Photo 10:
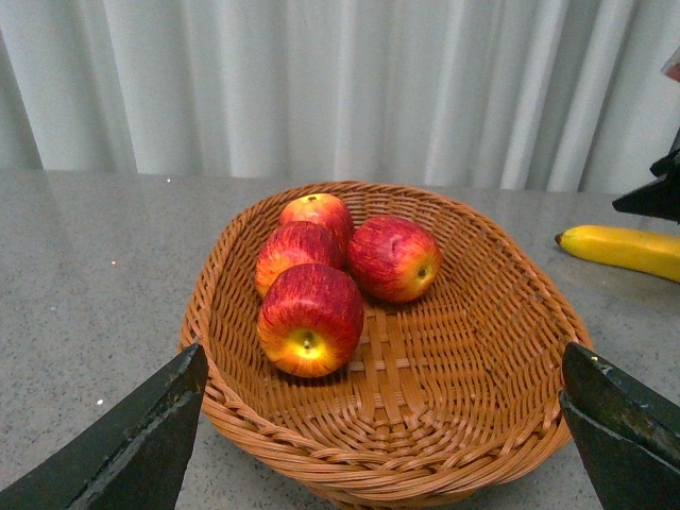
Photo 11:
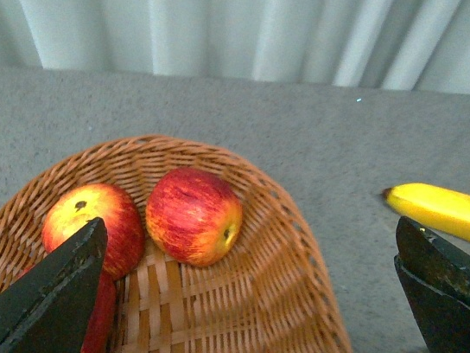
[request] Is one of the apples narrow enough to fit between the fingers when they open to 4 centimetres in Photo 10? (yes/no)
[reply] No.
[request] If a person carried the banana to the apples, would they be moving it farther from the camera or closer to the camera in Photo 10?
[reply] closer
